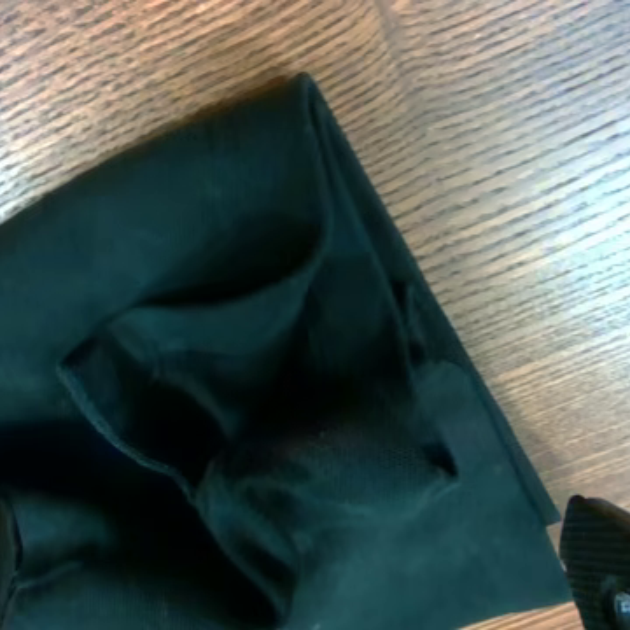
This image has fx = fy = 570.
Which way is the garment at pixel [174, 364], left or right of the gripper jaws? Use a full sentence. Compared with the jaws, the garment at pixel [174, 364] is off to the left.
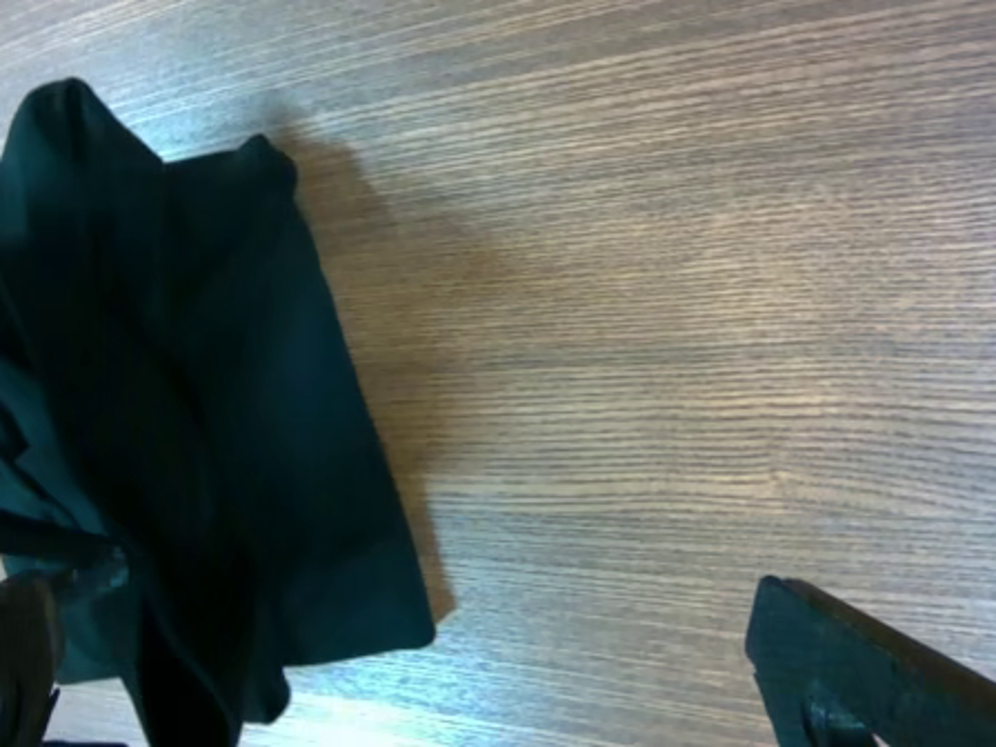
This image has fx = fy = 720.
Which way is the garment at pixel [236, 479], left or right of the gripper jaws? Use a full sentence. Compared with the jaws, the garment at pixel [236, 479] is off to the left.
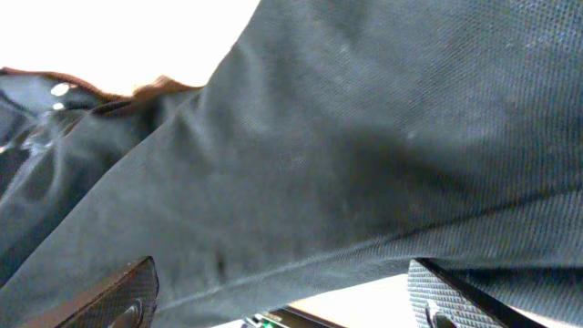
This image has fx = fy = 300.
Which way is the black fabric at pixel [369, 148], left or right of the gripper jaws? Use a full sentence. Compared with the jaws, the black fabric at pixel [369, 148] is off to the right.
